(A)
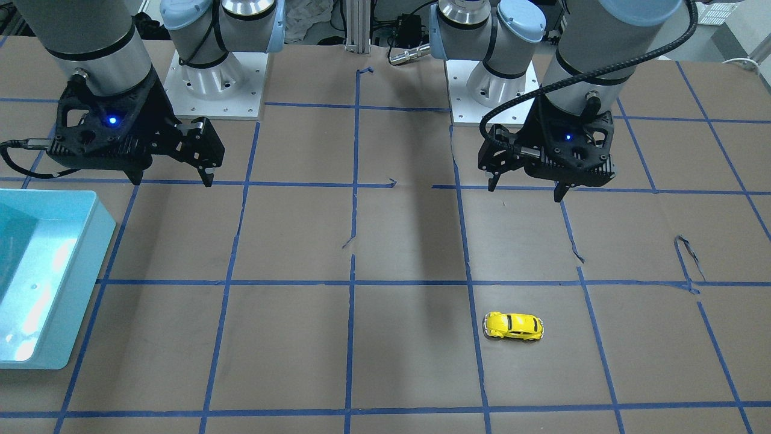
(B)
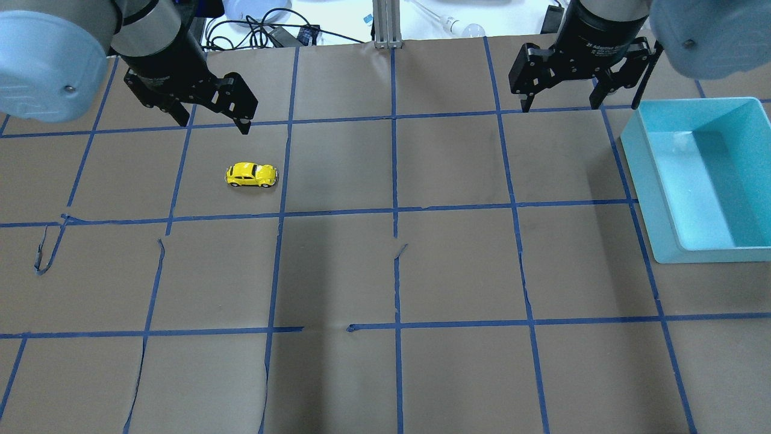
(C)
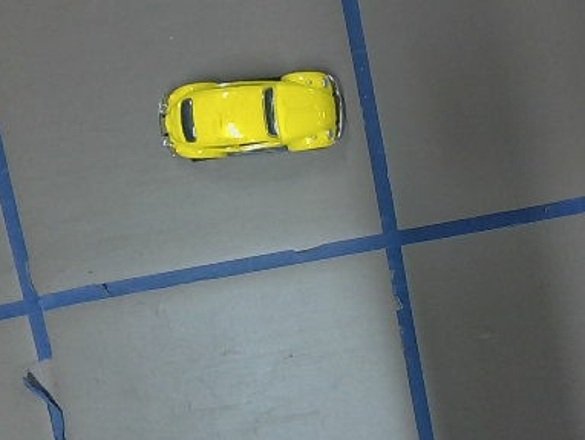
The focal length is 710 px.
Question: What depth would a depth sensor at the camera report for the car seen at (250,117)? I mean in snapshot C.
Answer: 16.7 in

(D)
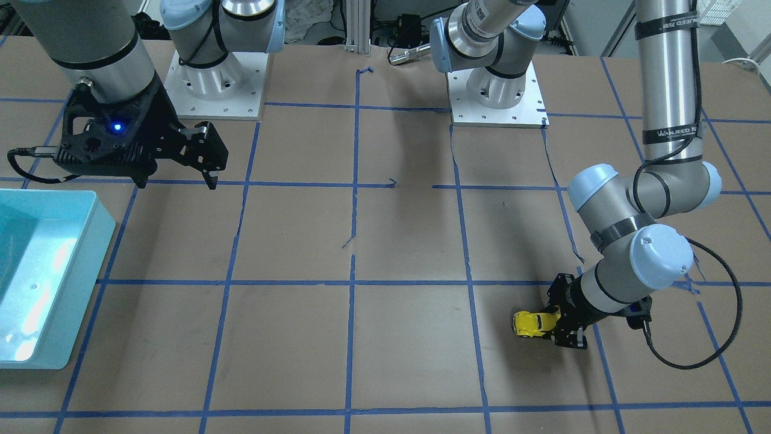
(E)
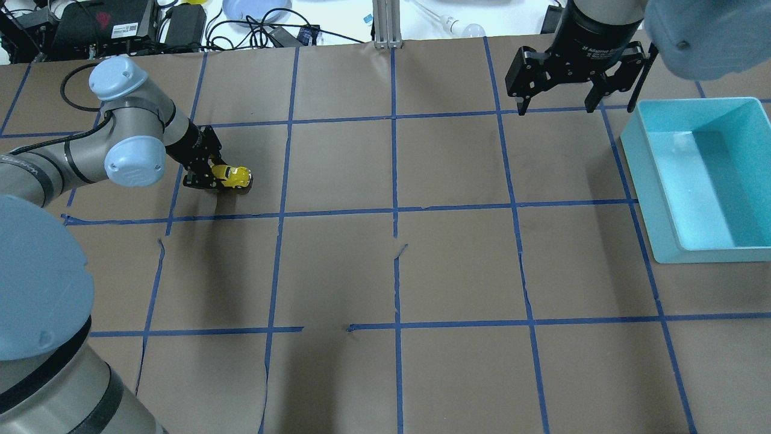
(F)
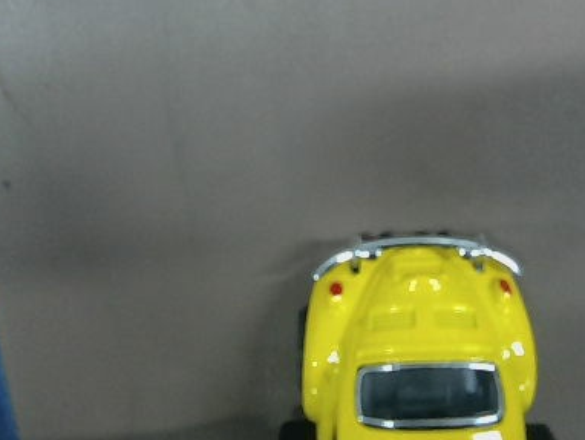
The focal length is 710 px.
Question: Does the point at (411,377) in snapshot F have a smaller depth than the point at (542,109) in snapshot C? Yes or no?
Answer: yes

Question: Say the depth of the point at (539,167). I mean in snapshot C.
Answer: 17.3 in

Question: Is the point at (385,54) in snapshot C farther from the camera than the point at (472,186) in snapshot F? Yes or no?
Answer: yes

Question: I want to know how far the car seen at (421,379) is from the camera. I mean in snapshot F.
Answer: 5.1 in

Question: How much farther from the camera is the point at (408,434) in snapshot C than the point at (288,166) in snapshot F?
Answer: 12.8 in

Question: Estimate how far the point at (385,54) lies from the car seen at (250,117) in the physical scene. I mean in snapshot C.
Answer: 3.8 in

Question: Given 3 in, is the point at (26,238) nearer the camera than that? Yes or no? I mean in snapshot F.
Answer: no

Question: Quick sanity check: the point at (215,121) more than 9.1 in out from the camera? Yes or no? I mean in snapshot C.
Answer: yes

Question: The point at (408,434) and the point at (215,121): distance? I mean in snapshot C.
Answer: 9.5 in

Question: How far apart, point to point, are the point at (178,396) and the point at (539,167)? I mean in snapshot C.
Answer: 11.1 in

